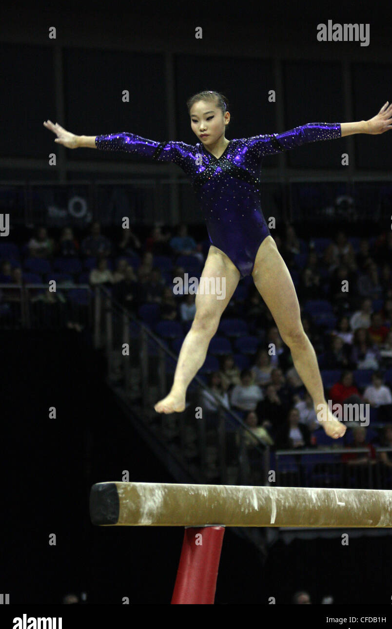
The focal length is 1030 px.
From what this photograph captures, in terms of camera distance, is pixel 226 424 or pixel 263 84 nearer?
pixel 226 424

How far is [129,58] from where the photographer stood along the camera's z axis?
1598cm

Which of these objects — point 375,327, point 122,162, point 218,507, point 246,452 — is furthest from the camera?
point 122,162

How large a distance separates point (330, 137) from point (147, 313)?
6.64 metres

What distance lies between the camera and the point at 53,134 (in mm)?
15642

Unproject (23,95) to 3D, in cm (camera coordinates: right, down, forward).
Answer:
(-260, -331, 1549)

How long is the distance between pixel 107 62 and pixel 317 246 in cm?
457

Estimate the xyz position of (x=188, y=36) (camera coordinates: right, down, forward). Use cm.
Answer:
(-12, -445, 1642)

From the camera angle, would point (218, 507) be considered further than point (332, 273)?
No

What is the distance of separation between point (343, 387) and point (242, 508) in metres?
6.19

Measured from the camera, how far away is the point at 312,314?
12.1 metres

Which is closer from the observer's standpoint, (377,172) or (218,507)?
(218,507)

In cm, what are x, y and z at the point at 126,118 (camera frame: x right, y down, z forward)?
(-109, -305, 1593)

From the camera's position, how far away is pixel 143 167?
16054 mm

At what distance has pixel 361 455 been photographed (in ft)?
31.4

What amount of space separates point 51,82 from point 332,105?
4.59 metres

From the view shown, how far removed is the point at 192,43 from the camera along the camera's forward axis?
1640 cm

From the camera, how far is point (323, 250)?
13818mm

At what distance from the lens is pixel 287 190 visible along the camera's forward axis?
1496 centimetres

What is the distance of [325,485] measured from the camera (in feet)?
30.6

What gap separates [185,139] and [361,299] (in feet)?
16.3

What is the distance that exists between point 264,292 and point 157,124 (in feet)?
38.3

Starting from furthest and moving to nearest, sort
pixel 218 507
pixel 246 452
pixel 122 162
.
1. pixel 122 162
2. pixel 246 452
3. pixel 218 507
